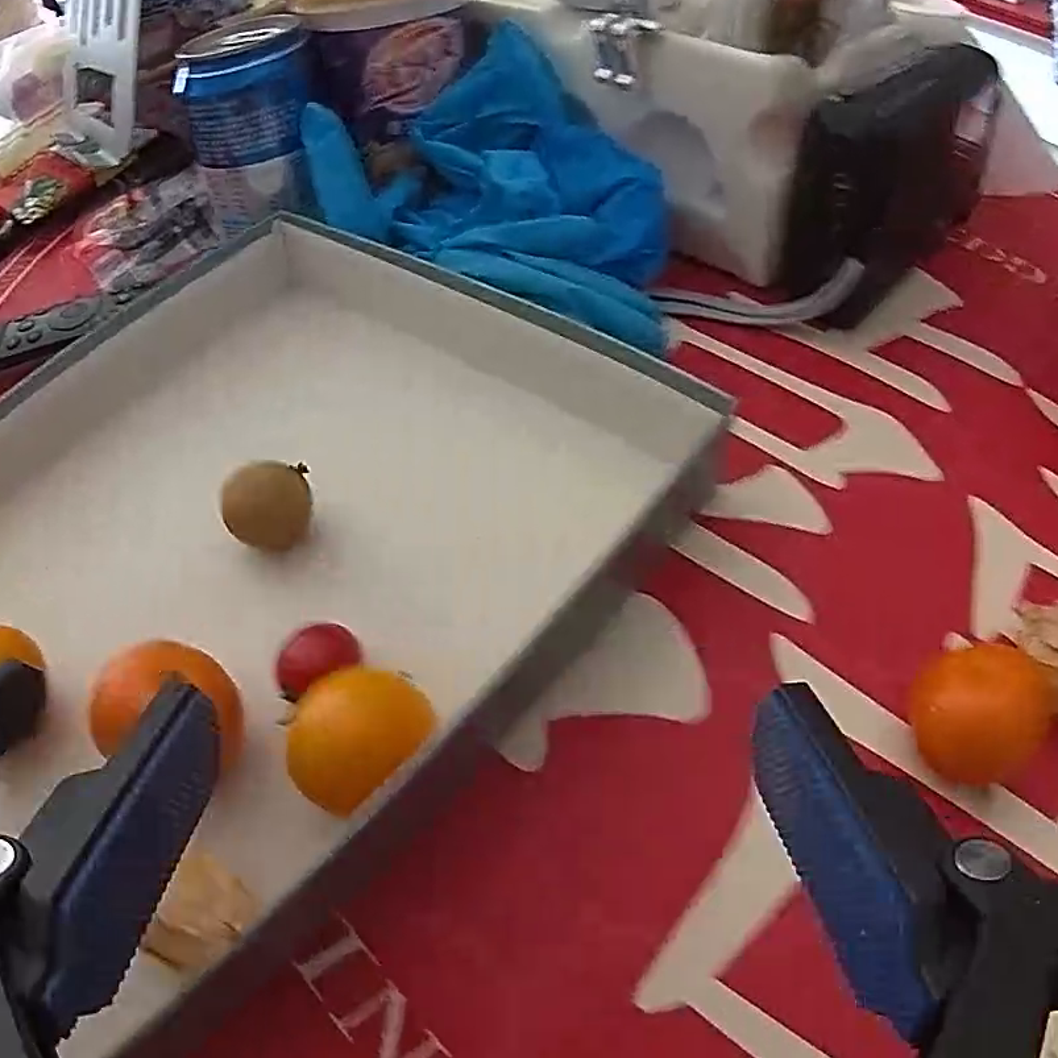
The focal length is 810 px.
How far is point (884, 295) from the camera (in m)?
0.29
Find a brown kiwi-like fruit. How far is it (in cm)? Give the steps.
Location: (266, 505)
Edge pixels: (266, 460), (266, 555)
Apparent size = 555 − 460 = 95 px
Physical size ≈ 2.8 cm
Distance = focal length × physical size / apparent size = 810 × 2.8 / 95 = 23.9 cm
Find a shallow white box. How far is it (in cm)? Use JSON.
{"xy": [477, 351], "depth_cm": 28.2}
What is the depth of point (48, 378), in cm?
26.7
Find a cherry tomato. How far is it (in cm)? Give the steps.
Location: (316, 655)
Edge pixels: (275, 678), (350, 634)
Apparent size = √((350 − 275)² + (678 − 634)²) = 87 px
Physical size ≈ 2.2 cm
Distance = focal length × physical size / apparent size = 810 × 2.2 / 87 = 20.5 cm
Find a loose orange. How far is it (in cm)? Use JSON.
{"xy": [980, 712], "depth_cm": 15.1}
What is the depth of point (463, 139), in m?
0.33
